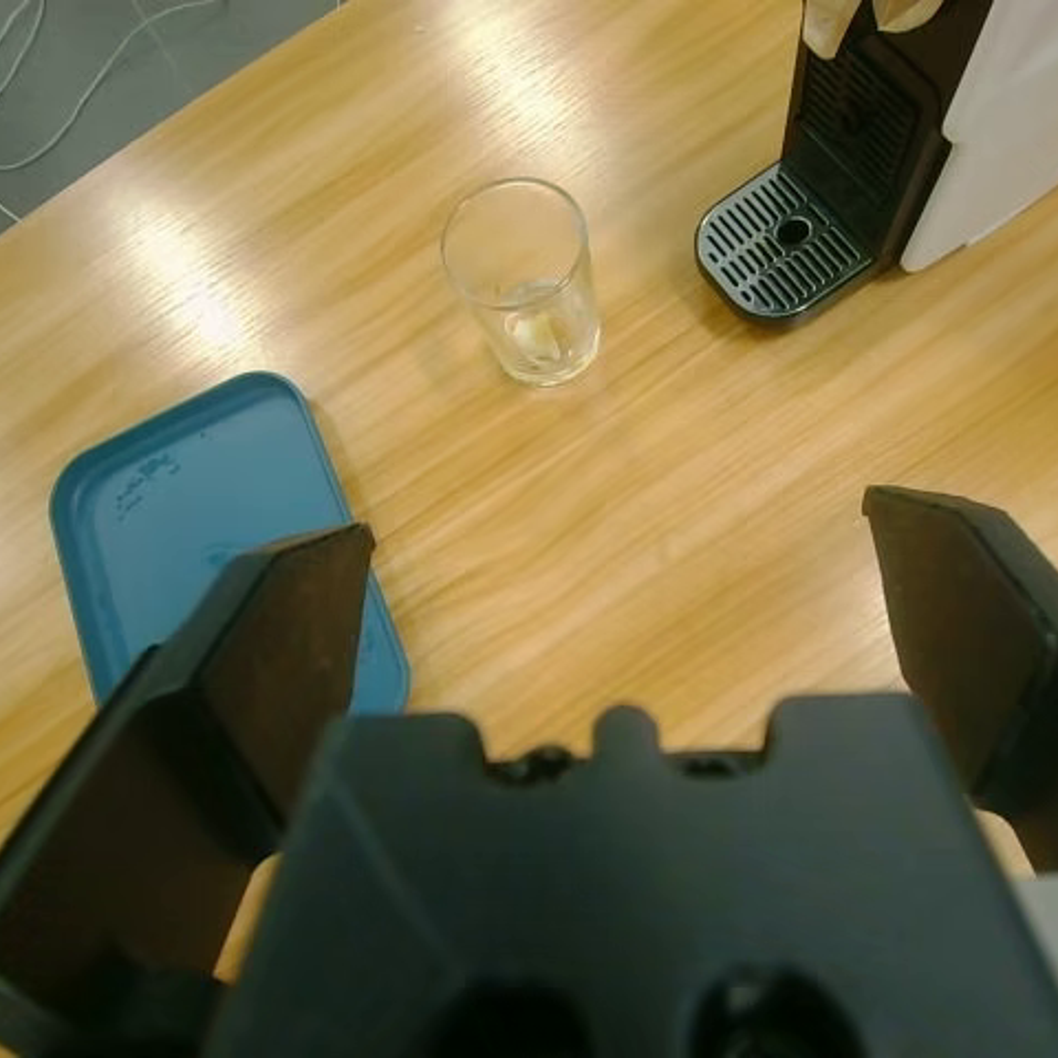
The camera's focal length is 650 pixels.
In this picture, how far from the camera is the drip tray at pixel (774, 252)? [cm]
36cm.
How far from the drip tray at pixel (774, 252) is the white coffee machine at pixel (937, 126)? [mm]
105mm.
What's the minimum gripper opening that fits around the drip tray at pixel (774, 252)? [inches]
3in.
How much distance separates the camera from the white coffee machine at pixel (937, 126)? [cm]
27cm.
